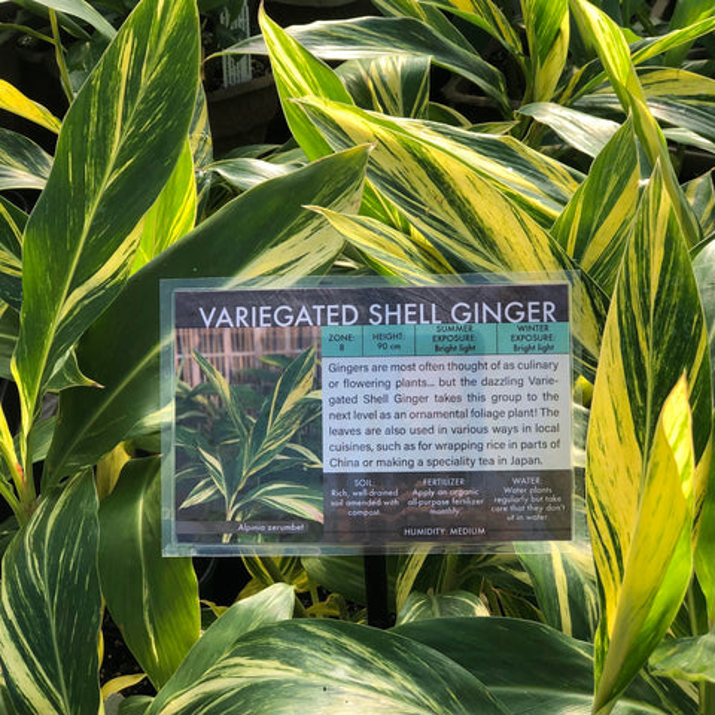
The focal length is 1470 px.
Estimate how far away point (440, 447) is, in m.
0.551
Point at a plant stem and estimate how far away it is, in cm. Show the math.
Pixel: (61, 58)
Edge pixels: (51, 9), (70, 103)
Apparent size = sqrt((70 - 51)^2 + (103 - 9)^2) = 96 px
Actual size: about 5.8 cm
Distance = focal length * actual size / apparent size = 1470 * 5.8 / 96 = 88.8 cm
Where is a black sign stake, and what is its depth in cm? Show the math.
Pixel: (377, 590)
Edge pixels: (374, 554), (380, 627)
Apparent size = sqrt((380 - 374)^2 + (627 - 554)^2) = 73 px
Actual size: about 3.0 cm
Distance = focal length * actual size / apparent size = 1470 * 3.0 / 73 = 60.4 cm
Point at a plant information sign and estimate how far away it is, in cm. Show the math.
Pixel: (367, 416)
Edge pixels: (167, 425), (569, 410)
Apparent size = sqrt((569 - 167)^2 + (425 - 410)^2) = 402 px
Actual size: about 15.1 cm
Distance = focal length * actual size / apparent size = 1470 * 15.1 / 402 = 55.2 cm
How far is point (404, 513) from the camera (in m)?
0.557
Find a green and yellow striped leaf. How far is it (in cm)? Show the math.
Pixel: (191, 258)
Edge pixels: (45, 475), (364, 148)
Apparent size = sqrt((364 - 45)^2 + (475 - 148)^2) = 457 px
Actual size: about 17.5 cm
Distance = focal length * actual size / apparent size = 1470 * 17.5 / 457 = 56.3 cm
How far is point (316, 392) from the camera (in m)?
0.554
